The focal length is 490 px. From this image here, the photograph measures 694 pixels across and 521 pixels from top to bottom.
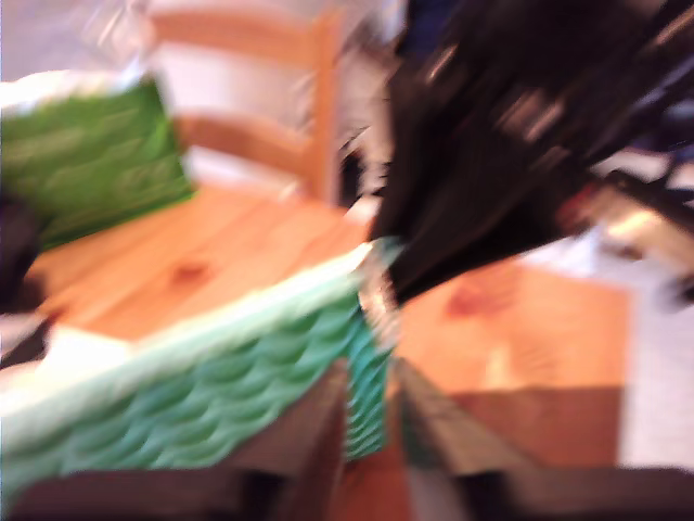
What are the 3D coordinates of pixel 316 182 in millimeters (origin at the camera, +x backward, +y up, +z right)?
(-599, 102, -47)

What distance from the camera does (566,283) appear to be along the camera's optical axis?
410 mm

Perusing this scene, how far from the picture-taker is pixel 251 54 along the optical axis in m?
0.584

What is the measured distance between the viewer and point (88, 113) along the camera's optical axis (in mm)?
411

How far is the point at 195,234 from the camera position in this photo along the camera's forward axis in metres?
0.462

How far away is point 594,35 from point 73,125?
0.402 metres

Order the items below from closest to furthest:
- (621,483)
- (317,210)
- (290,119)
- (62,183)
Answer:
(621,483) < (62,183) < (317,210) < (290,119)

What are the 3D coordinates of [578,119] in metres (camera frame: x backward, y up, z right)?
(-0.152, 0.045, 0.069)

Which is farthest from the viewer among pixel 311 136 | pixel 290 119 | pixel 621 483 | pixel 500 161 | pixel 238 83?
pixel 290 119

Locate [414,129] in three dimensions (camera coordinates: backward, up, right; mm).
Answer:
(-174, 48, 21)

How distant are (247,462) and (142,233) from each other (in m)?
0.426

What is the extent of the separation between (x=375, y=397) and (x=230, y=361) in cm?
8.4

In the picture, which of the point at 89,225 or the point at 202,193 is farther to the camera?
the point at 202,193

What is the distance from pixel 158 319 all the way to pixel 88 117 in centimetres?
18.7

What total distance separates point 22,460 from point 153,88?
1.224ft

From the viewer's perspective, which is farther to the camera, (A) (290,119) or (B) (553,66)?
(A) (290,119)

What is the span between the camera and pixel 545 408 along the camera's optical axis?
306mm

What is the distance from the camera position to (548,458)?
0.914 ft

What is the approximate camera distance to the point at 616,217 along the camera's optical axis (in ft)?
0.503

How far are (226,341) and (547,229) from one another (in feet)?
0.403

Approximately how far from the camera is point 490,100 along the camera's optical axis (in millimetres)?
161

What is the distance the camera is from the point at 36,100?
382 millimetres

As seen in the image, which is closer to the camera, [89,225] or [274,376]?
[274,376]
